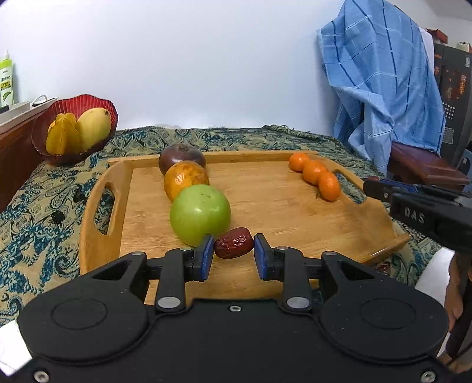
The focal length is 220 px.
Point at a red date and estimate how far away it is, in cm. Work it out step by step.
Position in the image: (234, 243)
Edges: (228, 231), (238, 257)
Span in pixels = √((238 - 228)² + (257 - 231)²) = 28 px
Actual span ≈ 2.0 cm
Depth = focal length × actual span / span in pixels = 220 × 2.0 / 28 = 15.7 cm
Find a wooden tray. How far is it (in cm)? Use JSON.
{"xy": [100, 235], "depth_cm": 18.0}
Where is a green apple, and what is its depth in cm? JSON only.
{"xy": [200, 214], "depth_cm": 18.8}
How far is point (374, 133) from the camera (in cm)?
55.7
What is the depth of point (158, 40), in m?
0.512
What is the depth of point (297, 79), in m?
0.685
